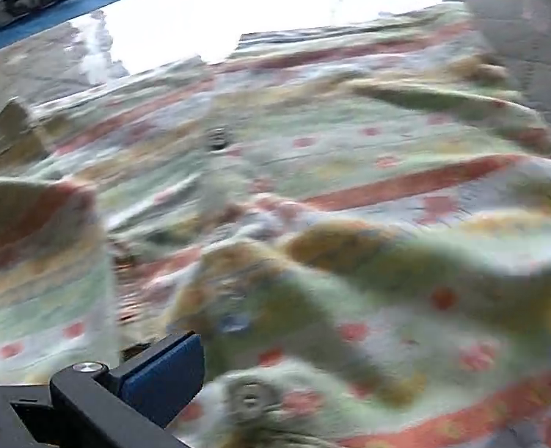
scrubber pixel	can't see any scrubber
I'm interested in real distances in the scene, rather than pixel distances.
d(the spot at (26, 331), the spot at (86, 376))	154 mm
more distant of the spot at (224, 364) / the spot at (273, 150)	the spot at (273, 150)
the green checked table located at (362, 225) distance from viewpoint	green checked table not visible
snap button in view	1
